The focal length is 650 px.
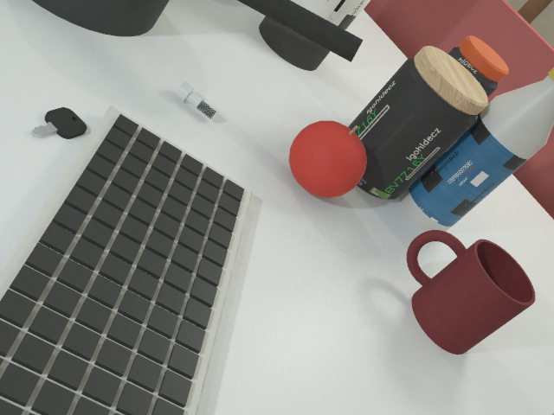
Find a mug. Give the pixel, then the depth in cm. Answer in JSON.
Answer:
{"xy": [467, 292], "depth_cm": 53.3}

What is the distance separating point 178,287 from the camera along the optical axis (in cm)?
40.8

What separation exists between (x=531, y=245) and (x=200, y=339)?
1.887 feet

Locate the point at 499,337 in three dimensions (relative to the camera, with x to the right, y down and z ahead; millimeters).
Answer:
(215, 126, 630)

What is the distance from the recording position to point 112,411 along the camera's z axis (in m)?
0.330

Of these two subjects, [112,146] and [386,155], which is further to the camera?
[386,155]

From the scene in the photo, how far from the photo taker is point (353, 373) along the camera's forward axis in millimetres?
475

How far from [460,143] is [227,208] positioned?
0.279 metres

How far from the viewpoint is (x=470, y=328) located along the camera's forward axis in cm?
54.3

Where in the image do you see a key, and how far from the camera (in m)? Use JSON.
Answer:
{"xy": [61, 124], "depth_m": 0.464}

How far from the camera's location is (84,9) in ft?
1.822

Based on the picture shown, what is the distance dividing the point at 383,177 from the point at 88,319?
37.1 centimetres

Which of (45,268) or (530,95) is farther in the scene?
(530,95)

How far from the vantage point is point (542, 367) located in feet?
2.100

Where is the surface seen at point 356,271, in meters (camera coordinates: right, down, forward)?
(0.068, 0.055, 0.564)

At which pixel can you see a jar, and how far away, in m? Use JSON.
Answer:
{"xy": [415, 120], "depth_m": 0.609}

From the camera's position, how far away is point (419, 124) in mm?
610

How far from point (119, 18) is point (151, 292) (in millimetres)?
291

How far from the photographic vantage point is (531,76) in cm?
96.1

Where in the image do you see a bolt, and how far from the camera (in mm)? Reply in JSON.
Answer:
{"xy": [195, 100], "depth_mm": 575}

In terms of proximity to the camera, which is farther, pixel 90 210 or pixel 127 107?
pixel 127 107
